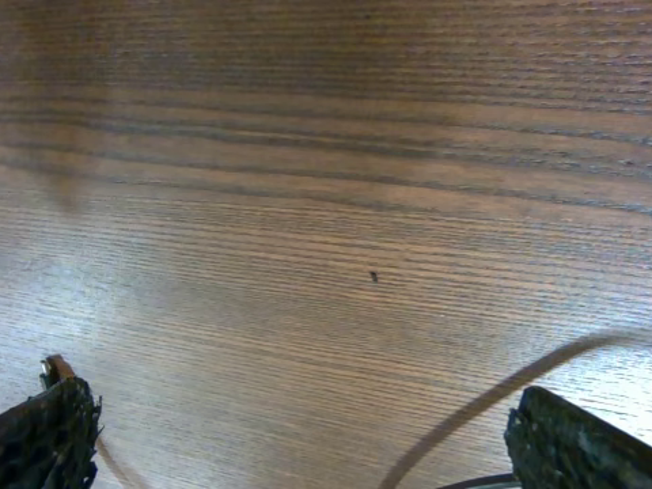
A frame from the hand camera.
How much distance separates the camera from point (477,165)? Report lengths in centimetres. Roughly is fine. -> 15 cm
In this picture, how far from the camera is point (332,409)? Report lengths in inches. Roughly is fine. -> 7 in
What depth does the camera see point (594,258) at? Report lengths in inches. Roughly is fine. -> 6 in
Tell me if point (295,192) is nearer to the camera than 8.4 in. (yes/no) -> yes
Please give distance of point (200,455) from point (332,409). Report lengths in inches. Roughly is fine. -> 3 in
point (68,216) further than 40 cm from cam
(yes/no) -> no
